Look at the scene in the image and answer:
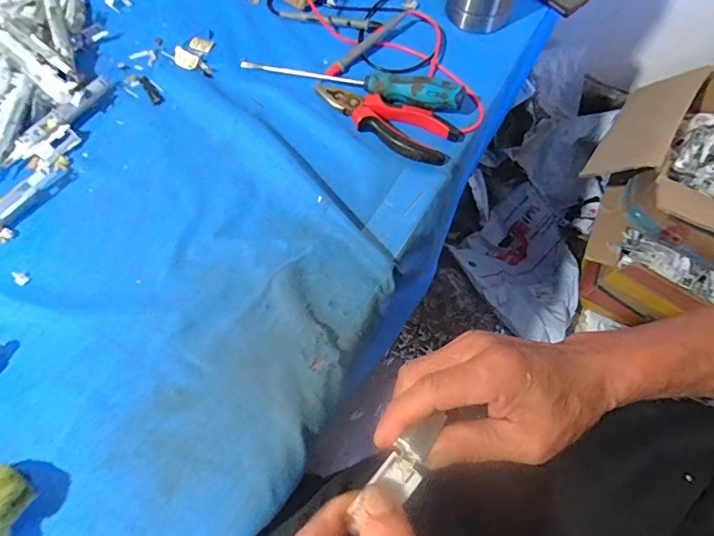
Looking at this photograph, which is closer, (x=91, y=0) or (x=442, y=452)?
(x=442, y=452)

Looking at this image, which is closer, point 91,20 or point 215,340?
point 215,340

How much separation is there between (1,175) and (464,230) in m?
0.934

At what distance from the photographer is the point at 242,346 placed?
1.250 feet

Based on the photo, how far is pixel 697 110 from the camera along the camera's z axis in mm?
860

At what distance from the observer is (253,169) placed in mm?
448

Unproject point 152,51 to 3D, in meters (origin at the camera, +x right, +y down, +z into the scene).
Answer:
(-0.235, -0.248, 0.515)

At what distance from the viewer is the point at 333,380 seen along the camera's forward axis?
374mm

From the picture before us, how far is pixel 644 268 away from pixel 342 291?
707 millimetres

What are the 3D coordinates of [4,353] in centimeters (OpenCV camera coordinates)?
(-29.0, 7.0, 36.9)

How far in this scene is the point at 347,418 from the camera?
3.129ft

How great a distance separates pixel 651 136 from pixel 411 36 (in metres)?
0.513

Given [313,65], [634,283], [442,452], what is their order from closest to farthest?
[442,452], [313,65], [634,283]

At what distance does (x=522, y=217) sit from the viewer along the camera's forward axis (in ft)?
3.465

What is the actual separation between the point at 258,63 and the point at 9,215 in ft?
0.967

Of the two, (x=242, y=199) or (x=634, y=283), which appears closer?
(x=242, y=199)

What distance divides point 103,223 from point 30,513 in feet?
0.798

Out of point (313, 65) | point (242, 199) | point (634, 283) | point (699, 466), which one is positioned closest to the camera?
point (699, 466)

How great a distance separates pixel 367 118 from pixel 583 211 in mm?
774

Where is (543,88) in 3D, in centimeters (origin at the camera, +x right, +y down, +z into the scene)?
(38.1, -36.6, 91.5)

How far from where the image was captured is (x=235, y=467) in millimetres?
345

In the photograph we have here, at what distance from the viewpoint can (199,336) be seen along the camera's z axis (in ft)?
1.258

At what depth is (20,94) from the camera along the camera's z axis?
1.532ft
